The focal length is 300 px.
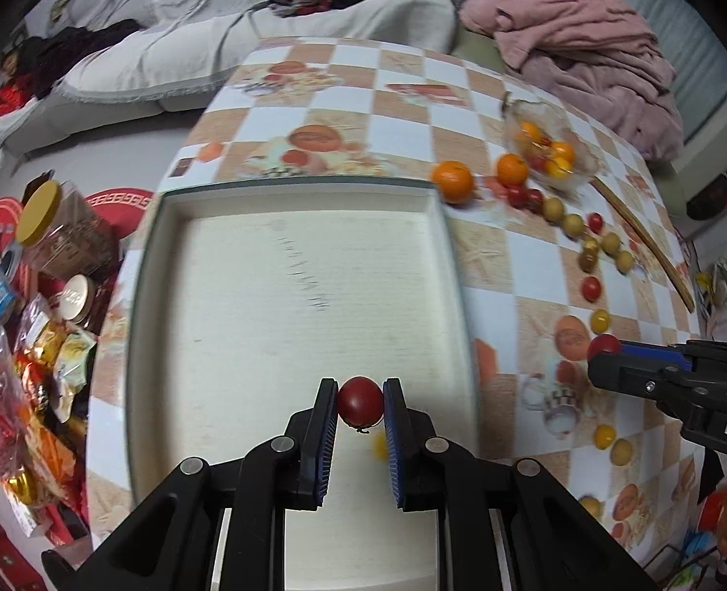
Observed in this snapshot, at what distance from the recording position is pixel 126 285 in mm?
186

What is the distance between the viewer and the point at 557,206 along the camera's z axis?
0.787 feet

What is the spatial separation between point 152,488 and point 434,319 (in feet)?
0.75

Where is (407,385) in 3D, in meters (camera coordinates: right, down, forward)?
(0.028, 0.057, 0.183)

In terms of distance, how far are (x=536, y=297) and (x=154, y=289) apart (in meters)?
0.30

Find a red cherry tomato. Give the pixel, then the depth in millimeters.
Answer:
[360, 401], 109 millimeters

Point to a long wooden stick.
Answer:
[643, 236]

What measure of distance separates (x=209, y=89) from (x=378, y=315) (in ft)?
3.15

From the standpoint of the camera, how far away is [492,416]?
0.18 meters

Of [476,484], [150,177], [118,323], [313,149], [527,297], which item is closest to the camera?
[476,484]

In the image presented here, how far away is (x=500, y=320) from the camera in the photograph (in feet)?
0.69

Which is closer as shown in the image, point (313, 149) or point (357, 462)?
point (357, 462)

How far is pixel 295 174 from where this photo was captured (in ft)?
0.78

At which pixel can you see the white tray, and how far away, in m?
(280, 280), 0.198 m

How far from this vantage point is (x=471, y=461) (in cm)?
6.8

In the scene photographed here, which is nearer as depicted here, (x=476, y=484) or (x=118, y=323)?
(x=476, y=484)

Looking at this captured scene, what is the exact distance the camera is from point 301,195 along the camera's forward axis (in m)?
0.21

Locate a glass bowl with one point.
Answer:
(547, 149)

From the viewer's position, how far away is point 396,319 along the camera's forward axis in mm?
198

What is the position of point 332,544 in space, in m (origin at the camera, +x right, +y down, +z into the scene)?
(-0.019, 0.156, 0.139)
